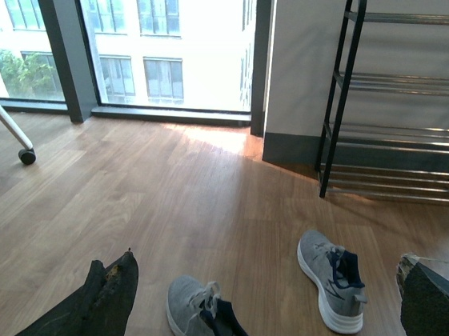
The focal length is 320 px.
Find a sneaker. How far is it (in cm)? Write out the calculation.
Location: (327, 263)
Edge pixels: (316, 231), (358, 331)
Apparent size = √((358 − 316)² + (331 − 231)²) = 108 px
True size ≈ 24.1 cm
Distance from the camera = focal length × true size ÷ apparent size = 320 × 24.1 ÷ 108 = 71.4 cm
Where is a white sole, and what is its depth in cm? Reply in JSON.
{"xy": [342, 324], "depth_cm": 61.6}
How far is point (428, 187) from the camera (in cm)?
107.6
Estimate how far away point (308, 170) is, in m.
1.188
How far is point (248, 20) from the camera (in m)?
1.445
